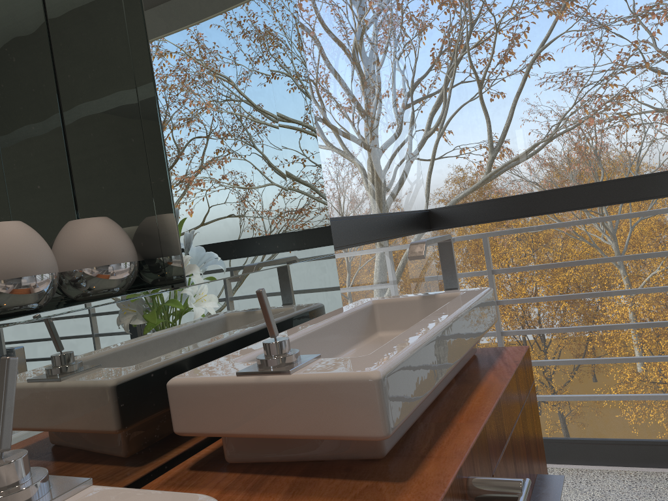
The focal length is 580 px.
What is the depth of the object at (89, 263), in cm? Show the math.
Edges: (53, 253), (137, 253)
Actual size ≈ 14.0 cm
Size in pixels = 137 - 53 = 84 px
Depth = focal length * actual size / size in pixels = 580 * 14.0 / 84 = 96.7 cm
